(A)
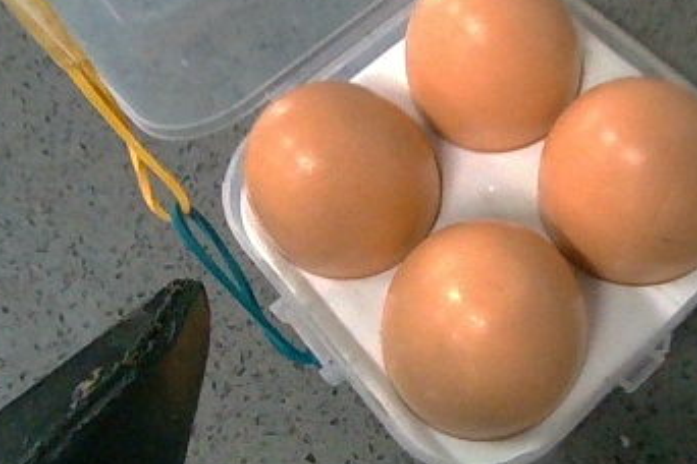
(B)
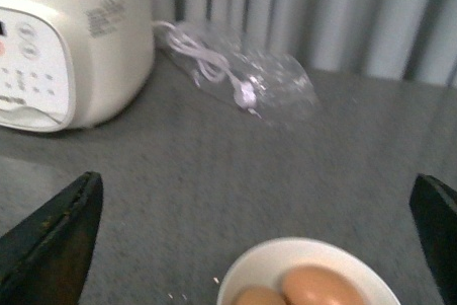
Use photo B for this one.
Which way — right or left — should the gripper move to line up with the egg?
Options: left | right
right
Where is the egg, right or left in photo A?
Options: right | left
right
